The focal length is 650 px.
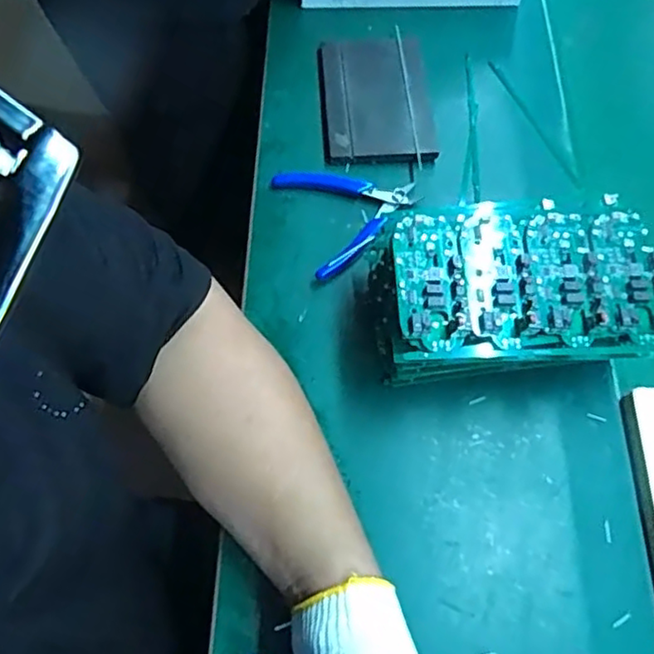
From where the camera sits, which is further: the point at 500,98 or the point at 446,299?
the point at 500,98

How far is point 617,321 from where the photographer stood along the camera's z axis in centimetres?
44.2

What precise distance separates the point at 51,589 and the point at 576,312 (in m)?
0.358

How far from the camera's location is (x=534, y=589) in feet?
1.444

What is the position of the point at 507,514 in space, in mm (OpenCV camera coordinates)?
(129, 134, 461)

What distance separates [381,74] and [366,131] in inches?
2.78

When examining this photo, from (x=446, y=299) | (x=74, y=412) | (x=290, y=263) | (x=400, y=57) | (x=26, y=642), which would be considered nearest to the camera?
(x=26, y=642)

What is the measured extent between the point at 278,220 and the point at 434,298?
7.47 inches

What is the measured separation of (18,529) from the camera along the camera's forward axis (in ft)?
0.940

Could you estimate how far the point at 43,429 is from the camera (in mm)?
304

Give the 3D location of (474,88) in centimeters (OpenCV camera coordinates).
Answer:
(14.5, -23.5, 63.4)

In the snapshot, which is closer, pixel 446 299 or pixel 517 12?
pixel 446 299

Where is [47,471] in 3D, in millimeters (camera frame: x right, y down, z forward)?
(-133, 69, 307)

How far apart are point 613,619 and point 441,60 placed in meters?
0.513

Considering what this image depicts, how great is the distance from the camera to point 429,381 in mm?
495

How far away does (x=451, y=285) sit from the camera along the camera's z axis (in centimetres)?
43.9

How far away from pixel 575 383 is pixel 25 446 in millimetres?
399

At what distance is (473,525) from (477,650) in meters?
0.078

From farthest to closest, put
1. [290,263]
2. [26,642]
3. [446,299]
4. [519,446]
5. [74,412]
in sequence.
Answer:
[290,263] > [519,446] > [446,299] > [74,412] > [26,642]

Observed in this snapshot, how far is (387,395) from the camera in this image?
1.610 feet

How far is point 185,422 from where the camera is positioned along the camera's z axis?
1.355 feet

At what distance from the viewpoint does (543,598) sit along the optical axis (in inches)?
17.26

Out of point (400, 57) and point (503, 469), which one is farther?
point (400, 57)
